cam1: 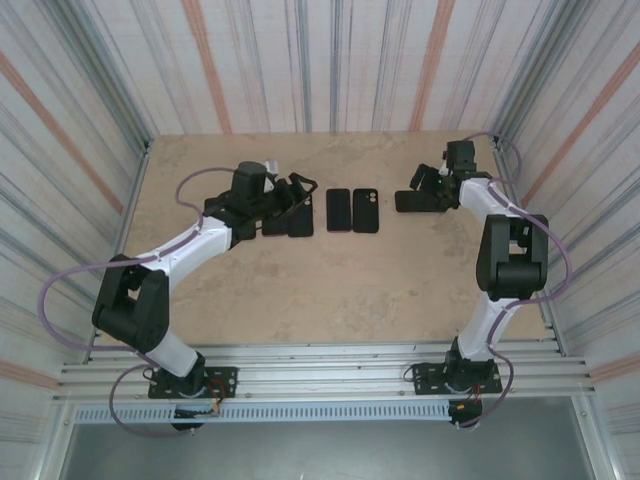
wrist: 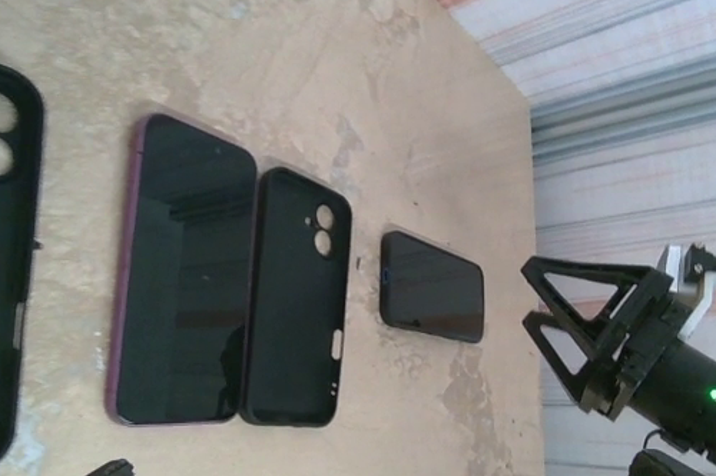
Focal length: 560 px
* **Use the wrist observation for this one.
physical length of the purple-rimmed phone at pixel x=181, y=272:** 147 millimeters
